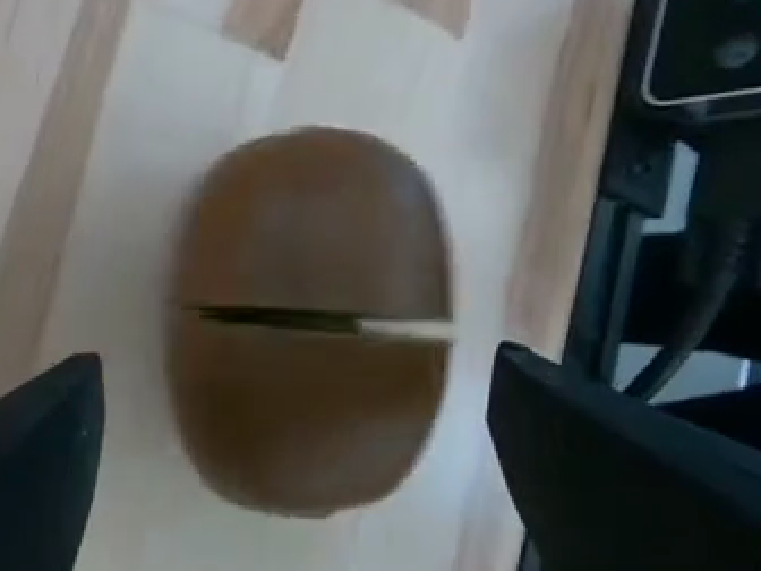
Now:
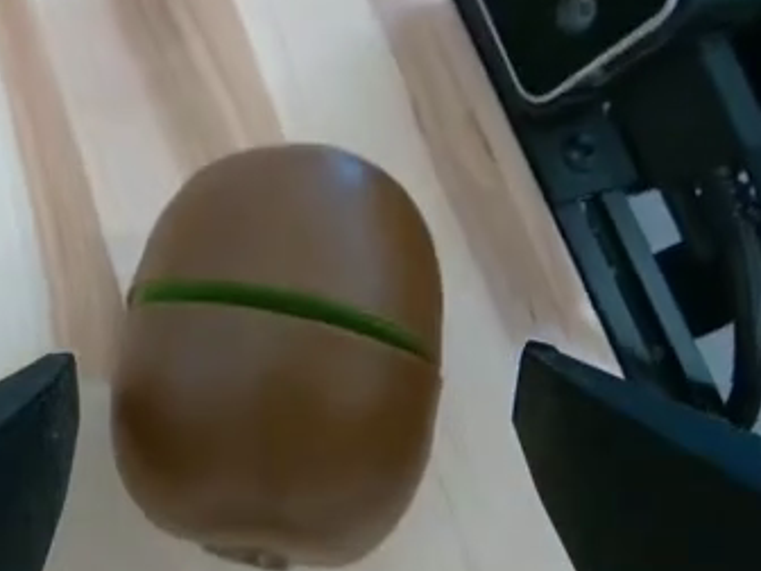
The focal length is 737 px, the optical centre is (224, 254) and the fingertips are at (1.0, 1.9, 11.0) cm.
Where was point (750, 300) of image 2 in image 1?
[690, 330]
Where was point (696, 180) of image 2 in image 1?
[718, 223]
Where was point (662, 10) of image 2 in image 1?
out of view
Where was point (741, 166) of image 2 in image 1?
out of view
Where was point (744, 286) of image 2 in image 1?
[692, 318]
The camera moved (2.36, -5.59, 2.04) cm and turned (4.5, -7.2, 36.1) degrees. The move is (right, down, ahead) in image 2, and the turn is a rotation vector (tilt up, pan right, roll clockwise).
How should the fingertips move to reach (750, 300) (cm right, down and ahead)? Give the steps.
In image 1: (690, 330)
Lens distortion: small
Without the rotation = (690, 330) rotated by (-4.5, 7.2, -36.1) degrees = (791, 49)
Disparity in y = 49 - 300 = -251 px
Pixels from centre = 49 - 254 = -205 px
Depth = (focal length * move down - pixels from centre * move ahead) / disparity = (737 * (-5.59) - (-205) * 2.04) / (-251) = (-4119.83 - (-418.2)) / (-251) = -3701.63 / (-251) = 14.7 cm
Right of the camera = (x - centre x) * depth / focal length = (750 - 224) * 14.7 / 737 = 10.5 cm
Down from the camera = (y - centre y) * depth / focal length = (300 - 254) * 14.7 / 737 = 0.9 cm
Offset = (right, down, depth) - fingertips = (10.5, 0.9, 14.7) - (1.0, 1.9, 11.0) = (9.5, -1.0, 3.7) cm
Between the fingers? no
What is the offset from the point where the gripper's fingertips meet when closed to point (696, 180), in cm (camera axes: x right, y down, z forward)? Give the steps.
In image 1: (718, 223)
Lens distortion: small
Without the rotation = (718, 223) rotated by (-4.5, 7.2, -36.1) degrees = (741, -59)
Disparity in y = -59 - 180 = -239 px
Pixels from centre = -59 - 254 = -313 px
Depth = (focal length * move down - pixels from centre * move ahead) / disparity = (737 * (-5.59) - (-313) * 2.04) / (-239) = (-4119.83 - (-638.52)) / (-239) = -3481.31 / (-239) = 14.6 cm
Right of the camera: about 9.5 cm
Down from the camera: about -1.5 cm
Offset = (right, down, depth) - fingertips = (9.5, -1.5, 14.6) - (1.0, 1.9, 11.0) = (8.5, -3.4, 3.6) cm
Between the fingers? no
